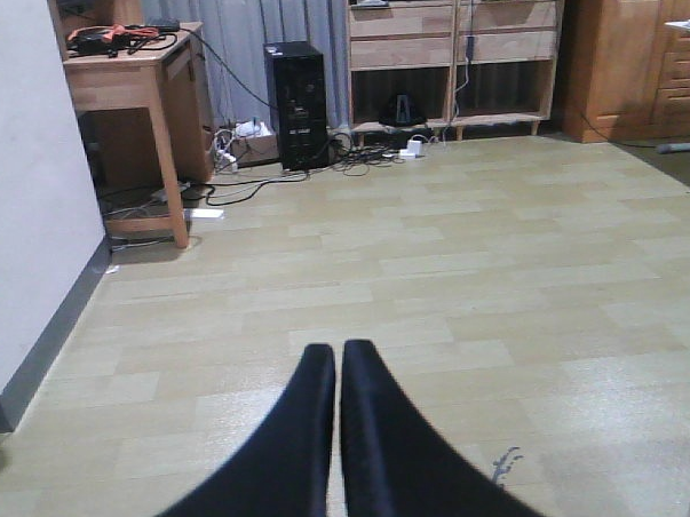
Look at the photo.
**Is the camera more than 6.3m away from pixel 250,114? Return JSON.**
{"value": false}

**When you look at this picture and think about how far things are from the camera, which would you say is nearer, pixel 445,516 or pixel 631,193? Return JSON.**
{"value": "pixel 445,516"}

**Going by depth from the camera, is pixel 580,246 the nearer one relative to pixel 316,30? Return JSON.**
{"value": true}

